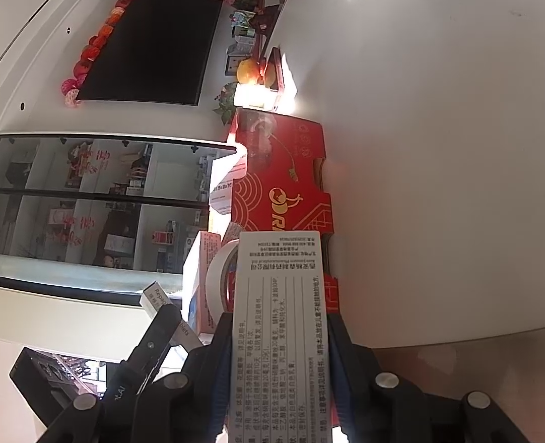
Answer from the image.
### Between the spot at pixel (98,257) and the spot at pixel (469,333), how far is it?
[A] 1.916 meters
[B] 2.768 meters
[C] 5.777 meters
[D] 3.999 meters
A

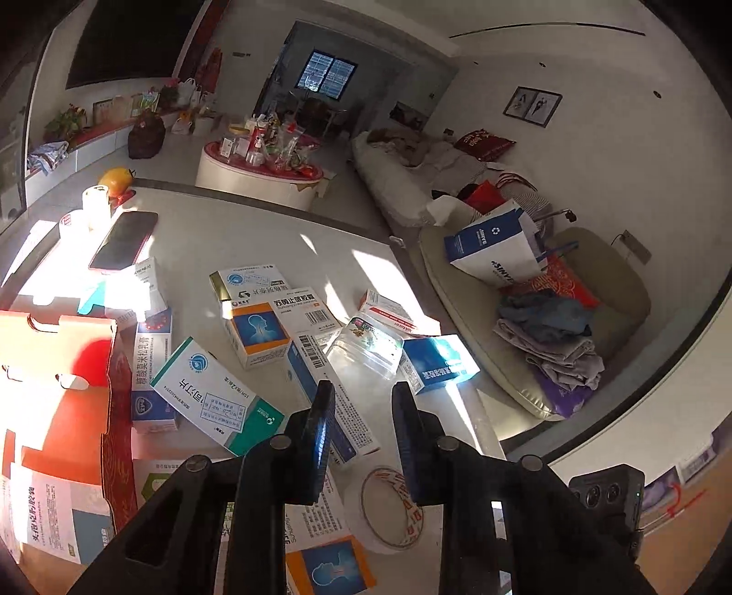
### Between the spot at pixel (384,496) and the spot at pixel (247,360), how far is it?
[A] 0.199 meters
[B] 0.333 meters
A

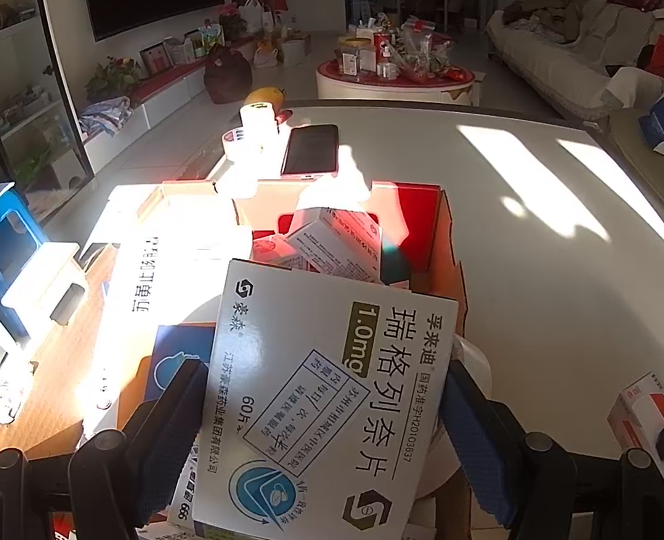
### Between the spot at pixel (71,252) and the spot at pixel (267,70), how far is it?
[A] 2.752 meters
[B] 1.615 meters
A

